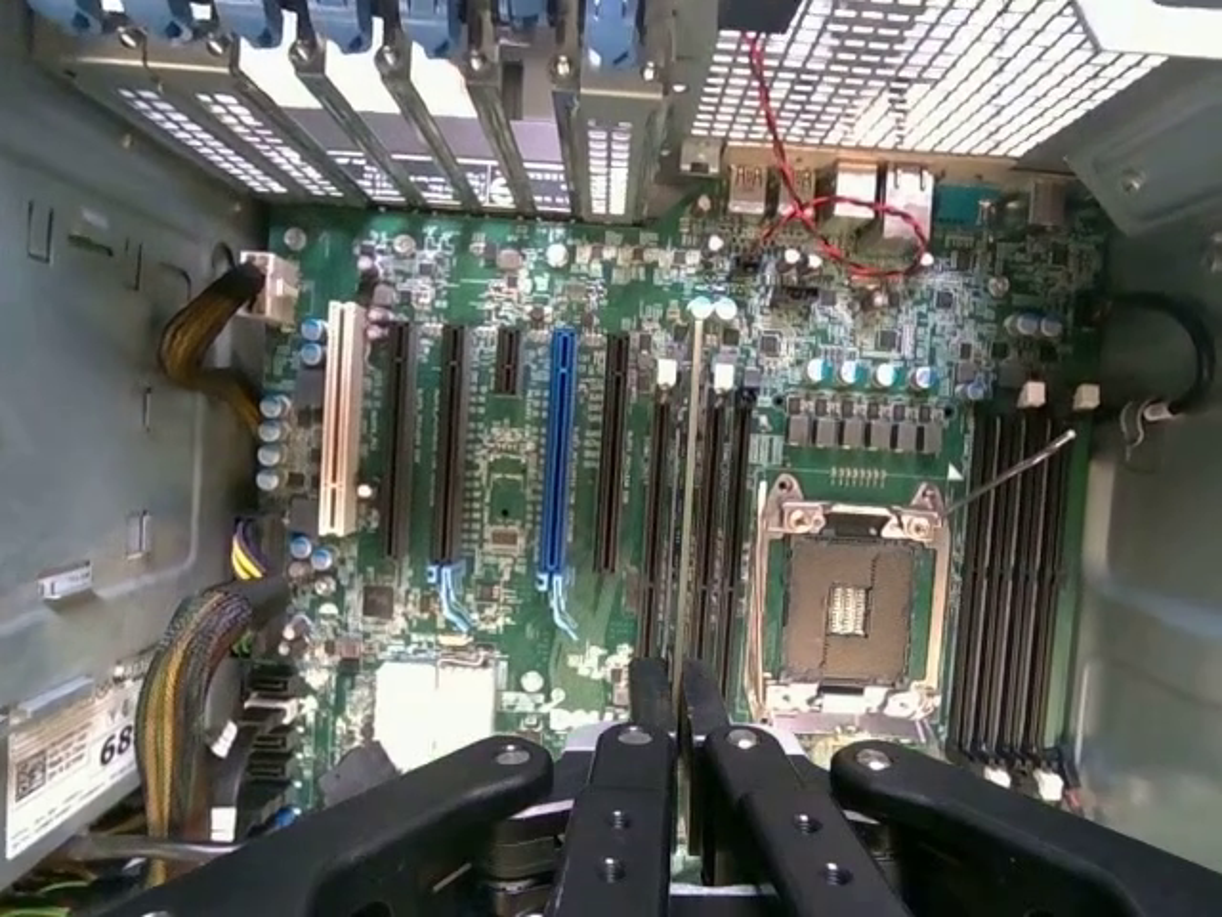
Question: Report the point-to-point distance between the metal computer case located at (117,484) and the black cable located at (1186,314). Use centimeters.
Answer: 33.9 cm.

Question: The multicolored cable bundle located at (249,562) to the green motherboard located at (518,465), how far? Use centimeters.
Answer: 10.0 cm.

